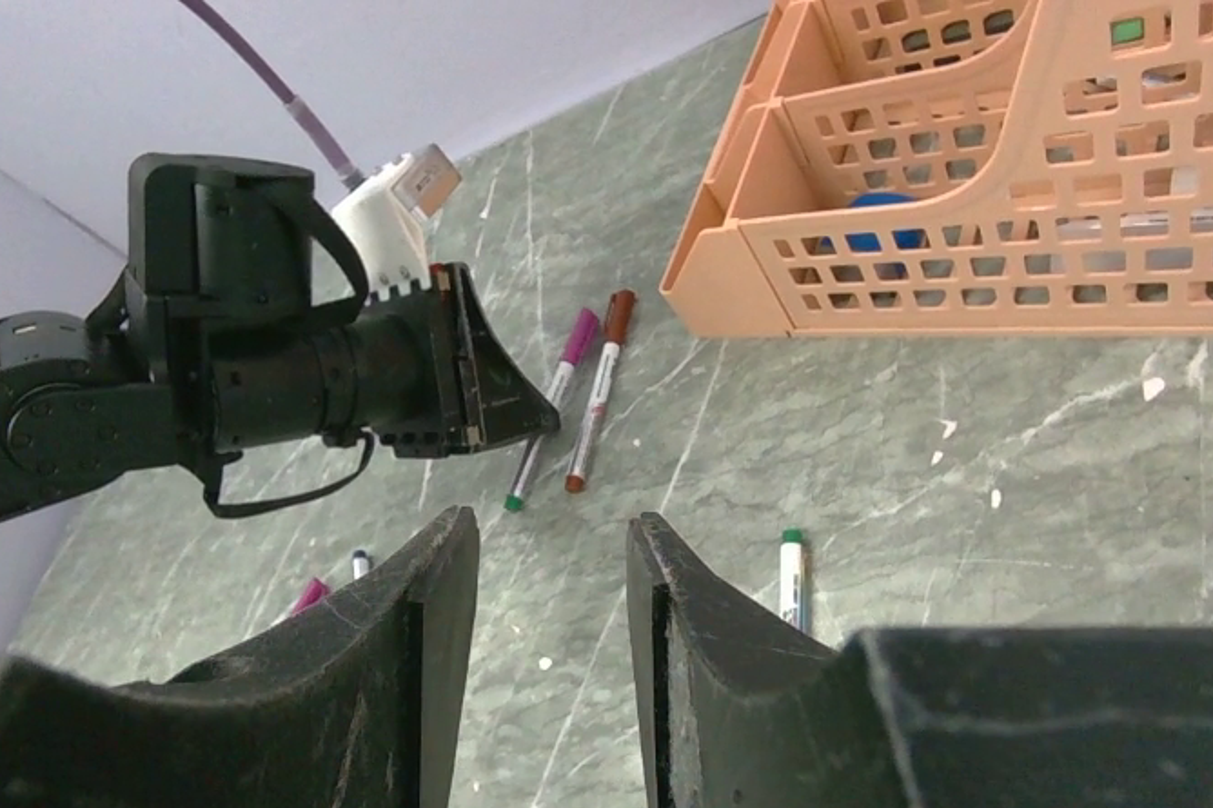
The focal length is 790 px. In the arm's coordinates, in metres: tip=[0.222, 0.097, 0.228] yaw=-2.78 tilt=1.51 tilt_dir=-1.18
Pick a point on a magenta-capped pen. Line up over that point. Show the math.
Magenta-capped pen: at (587, 325)
Spot straight below the gripper: (868, 774)
Error right in the picture ~ -0.115 m
Error up in the picture ~ 0.283 m
Picture right, in the arm's axes = (cos(yaw), sin(yaw)) = (cos(-2.78), sin(-2.78)) = (-0.935, -0.354)
Picture up, in the arm's axes = (-sin(yaw), cos(yaw)) = (0.354, -0.935)
Move = error right * picture right + error up * picture up = -0.115 * (-0.935, -0.354) + 0.283 * (0.354, -0.935) = (0.208, -0.224) m
Target = tip + move = (0.222, 0.097) + (0.208, -0.224) = (0.430, -0.127) m
Length of the move = sqrt(0.208**2 + (-0.224)**2) = 0.306 m
Lined up before the move (within 0.02 m)? 0.306 >= 0.02, so no
